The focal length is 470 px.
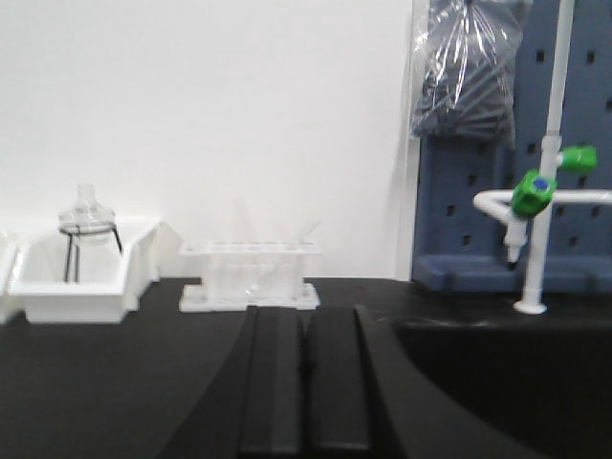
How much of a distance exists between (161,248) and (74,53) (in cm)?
37.1

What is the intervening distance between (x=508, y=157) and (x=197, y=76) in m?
0.58

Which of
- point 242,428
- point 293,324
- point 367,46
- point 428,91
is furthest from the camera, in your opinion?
point 367,46

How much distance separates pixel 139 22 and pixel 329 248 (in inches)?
20.69

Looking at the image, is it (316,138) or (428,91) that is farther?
(316,138)

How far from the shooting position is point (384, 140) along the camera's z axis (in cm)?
88.7

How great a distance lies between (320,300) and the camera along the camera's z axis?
80.8cm

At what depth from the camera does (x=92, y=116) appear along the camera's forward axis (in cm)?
84.2

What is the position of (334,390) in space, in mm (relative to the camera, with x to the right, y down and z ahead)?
(5, 32, 86)

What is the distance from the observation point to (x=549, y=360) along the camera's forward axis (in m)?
0.74

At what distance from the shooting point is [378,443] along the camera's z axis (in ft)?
0.24

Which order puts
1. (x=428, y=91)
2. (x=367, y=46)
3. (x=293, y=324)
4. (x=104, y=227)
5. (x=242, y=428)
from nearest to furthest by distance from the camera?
(x=242, y=428)
(x=293, y=324)
(x=104, y=227)
(x=428, y=91)
(x=367, y=46)

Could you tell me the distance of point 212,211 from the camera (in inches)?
35.09

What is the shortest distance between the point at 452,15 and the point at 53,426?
2.646 feet

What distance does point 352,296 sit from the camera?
0.83m

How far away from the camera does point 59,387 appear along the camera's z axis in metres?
0.54

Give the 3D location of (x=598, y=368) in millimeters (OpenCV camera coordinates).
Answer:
(459, 245, 750)

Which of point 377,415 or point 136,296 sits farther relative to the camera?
point 136,296

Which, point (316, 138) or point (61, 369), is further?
point (316, 138)

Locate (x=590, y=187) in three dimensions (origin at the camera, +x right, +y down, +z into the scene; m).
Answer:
(0.531, -0.047, 0.892)

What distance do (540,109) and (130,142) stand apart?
2.431 ft

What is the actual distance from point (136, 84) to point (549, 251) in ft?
2.70

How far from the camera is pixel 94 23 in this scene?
0.81m
